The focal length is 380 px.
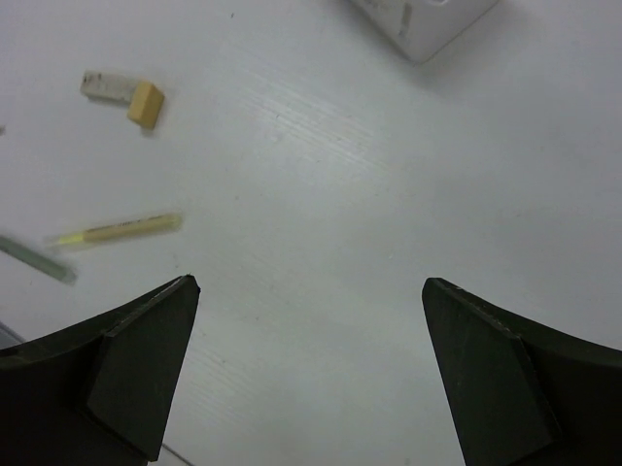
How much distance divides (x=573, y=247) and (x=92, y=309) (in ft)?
1.231

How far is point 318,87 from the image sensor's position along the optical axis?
31.1cm

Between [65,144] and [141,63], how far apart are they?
0.319 feet

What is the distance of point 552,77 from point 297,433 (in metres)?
0.331

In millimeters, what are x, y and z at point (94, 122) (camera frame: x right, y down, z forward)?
(-186, -95, 332)

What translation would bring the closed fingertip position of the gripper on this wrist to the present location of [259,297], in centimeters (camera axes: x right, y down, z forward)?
(-3.7, 3.0, 14.8)

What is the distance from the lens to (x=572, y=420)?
64mm

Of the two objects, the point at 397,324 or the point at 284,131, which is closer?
the point at 397,324

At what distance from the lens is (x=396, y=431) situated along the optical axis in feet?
0.899

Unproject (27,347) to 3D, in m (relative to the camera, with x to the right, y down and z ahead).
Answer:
(-0.059, 0.024, 0.080)

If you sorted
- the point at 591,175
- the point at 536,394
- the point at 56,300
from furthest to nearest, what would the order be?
1. the point at 56,300
2. the point at 591,175
3. the point at 536,394

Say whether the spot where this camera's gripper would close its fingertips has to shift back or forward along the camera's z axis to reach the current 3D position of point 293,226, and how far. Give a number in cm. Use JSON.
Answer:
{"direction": "forward", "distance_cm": 15.1}

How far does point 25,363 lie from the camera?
0.065 metres

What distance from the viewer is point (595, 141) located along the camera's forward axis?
0.920 feet

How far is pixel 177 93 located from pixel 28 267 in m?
0.196

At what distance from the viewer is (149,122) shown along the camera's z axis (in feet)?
1.037

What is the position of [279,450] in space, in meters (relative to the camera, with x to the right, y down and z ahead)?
(-0.021, 0.163, 0.283)

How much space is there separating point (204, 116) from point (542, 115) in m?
0.267

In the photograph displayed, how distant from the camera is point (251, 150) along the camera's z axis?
311 millimetres

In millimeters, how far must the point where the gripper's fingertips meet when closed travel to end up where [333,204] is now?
156

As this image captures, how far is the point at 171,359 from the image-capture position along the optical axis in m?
0.124

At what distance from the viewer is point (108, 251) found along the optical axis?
1.038ft

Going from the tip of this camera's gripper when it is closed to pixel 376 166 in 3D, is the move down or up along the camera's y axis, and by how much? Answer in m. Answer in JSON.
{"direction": "up", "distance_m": 0.071}

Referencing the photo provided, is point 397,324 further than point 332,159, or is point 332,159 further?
point 332,159

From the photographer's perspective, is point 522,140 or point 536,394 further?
point 522,140

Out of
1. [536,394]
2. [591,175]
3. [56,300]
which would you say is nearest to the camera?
[536,394]

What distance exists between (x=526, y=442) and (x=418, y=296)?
0.684ft
